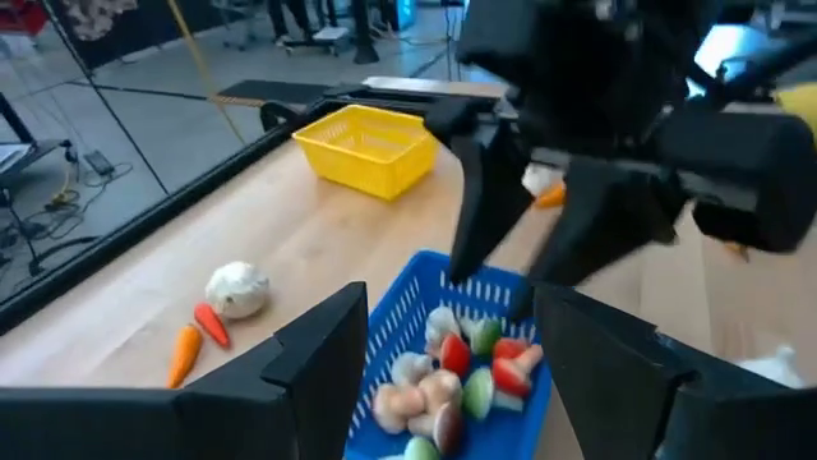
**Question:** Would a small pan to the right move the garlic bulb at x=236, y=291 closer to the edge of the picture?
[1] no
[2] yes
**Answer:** [2] yes

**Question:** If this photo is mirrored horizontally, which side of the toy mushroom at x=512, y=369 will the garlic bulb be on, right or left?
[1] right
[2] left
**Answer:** [1] right

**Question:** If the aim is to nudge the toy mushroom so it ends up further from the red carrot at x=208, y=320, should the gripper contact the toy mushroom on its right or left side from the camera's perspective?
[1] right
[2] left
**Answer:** [2] left

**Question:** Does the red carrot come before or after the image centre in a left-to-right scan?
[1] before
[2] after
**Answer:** [1] before

